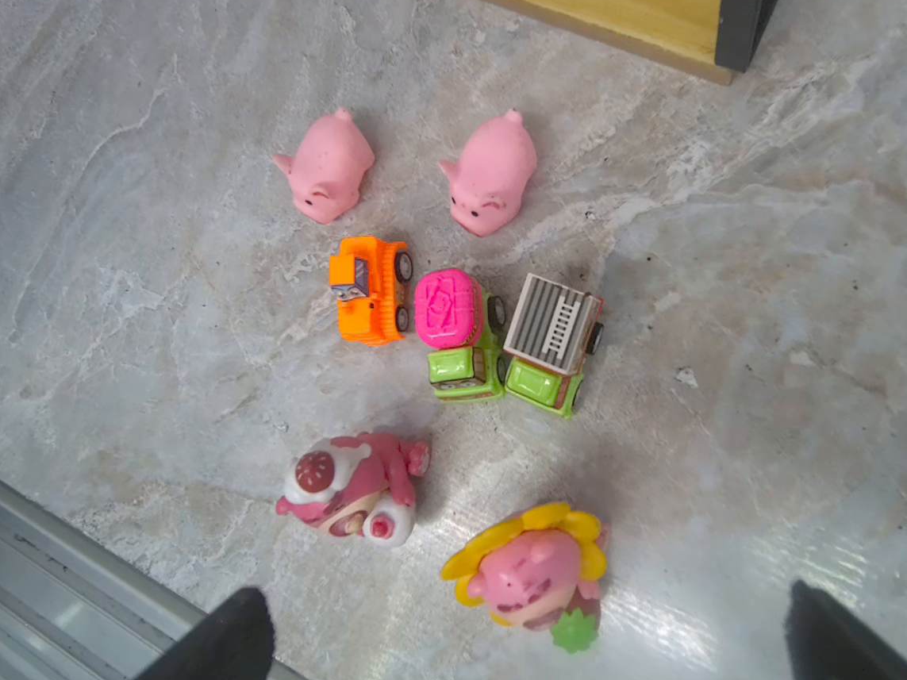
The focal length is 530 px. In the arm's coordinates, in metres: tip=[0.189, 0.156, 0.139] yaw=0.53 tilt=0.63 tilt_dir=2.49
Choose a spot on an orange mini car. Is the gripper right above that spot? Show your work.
Orange mini car: at (370, 288)
Where the gripper would land: (610, 479)
Error right in the picture ≈ -0.098 m
Error up in the picture ≈ 0.075 m
Picture right, in the arm's axes = (cos(yaw), sin(yaw)) = (cos(0.53), sin(0.53)) = (0.863, 0.506)
Picture up, in the arm's axes = (-sin(yaw), cos(yaw)) = (-0.506, 0.863)
Move = error right × picture right + error up × picture up = -0.098 × (0.863, 0.506) + 0.075 × (-0.506, 0.863) = (-0.123, 0.015) m
Goal = tip + move = (0.189, 0.156) + (-0.123, 0.015) = (0.066, 0.171) m
Distance to move = √((-0.123)² + 0.015²) = 0.124 m
Lined up (within 0.02 m)? 0.124 ≥ 0.02, so no
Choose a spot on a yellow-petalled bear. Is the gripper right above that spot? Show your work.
Yellow-petalled bear: at (533, 576)
Where the gripper would land: (610, 479)
Error right in the picture ≈ -0.018 m
Error up in the picture ≈ -0.021 m
Picture right, in the arm's axes = (cos(yaw), sin(yaw)) = (cos(0.53), sin(0.53)) = (0.863, 0.506)
Picture up, in the arm's axes = (-sin(yaw), cos(yaw)) = (-0.506, 0.863)
Move = error right × picture right + error up × picture up = -0.018 × (0.863, 0.506) + (-0.021) × (-0.506, 0.863) = (-0.005, -0.027) m
Goal = tip + move = (0.189, 0.156) + (-0.005, -0.027) = (0.184, 0.129) m
Distance to move = √((-0.005)² + (-0.027)²) = 0.027 m
Lined up (within 0.02 m)? 0.027 ≥ 0.02, so no
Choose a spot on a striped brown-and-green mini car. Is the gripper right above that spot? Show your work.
Striped brown-and-green mini car: at (551, 343)
Where the gripper would land: (610, 479)
Error right in the picture ≈ -0.015 m
Error up in the picture ≈ 0.051 m
Picture right, in the arm's axes = (cos(yaw), sin(yaw)) = (cos(0.53), sin(0.53)) = (0.863, 0.506)
Picture up, in the arm's axes = (-sin(yaw), cos(yaw)) = (-0.506, 0.863)
Move = error right × picture right + error up × picture up = -0.015 × (0.863, 0.506) + 0.051 × (-0.506, 0.863) = (-0.039, 0.036) m
Goal = tip + move = (0.189, 0.156) + (-0.039, 0.036) = (0.150, 0.192) m
Distance to move = √((-0.039)² + 0.036²) = 0.053 m
Lined up (within 0.02 m)? 0.053 ≥ 0.02, so no
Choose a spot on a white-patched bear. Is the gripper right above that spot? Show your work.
White-patched bear: at (353, 489)
Where the gripper would land: (610, 479)
Error right in the picture ≈ -0.088 m
Error up in the picture ≈ 0.000 m
Picture right, in the arm's axes = (cos(yaw), sin(yaw)) = (cos(0.53), sin(0.53)) = (0.863, 0.506)
Picture up, in the arm's axes = (-sin(yaw), cos(yaw)) = (-0.506, 0.863)
Move = error right × picture right + error up × picture up = -0.088 × (0.863, 0.506) + 0.000 × (-0.506, 0.863) = (-0.076, -0.045) m
Goal = tip + move = (0.189, 0.156) + (-0.076, -0.045) = (0.113, 0.111) m
Distance to move = √((-0.076)² + (-0.045)²) = 0.088 m
Lined up (within 0.02 m)? 0.088 ≥ 0.02, so no
